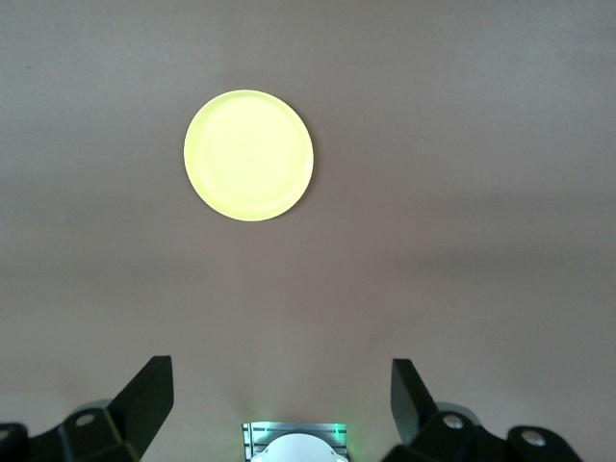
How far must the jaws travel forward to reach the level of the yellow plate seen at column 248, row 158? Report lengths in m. 0.398 m
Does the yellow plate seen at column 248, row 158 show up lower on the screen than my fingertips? no
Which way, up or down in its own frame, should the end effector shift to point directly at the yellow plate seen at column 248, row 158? up
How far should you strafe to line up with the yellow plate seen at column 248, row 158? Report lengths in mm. 75 mm to the left
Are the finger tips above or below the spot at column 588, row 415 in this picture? above
